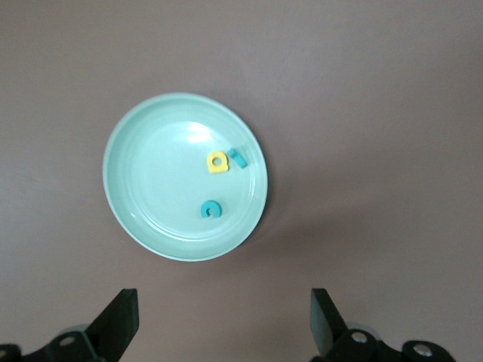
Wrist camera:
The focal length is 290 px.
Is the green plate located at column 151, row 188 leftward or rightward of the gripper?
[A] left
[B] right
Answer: A
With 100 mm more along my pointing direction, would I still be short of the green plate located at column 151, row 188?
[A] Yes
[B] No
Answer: A
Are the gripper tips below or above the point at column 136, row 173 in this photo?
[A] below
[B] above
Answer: A
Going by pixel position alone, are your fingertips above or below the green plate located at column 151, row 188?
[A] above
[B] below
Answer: B
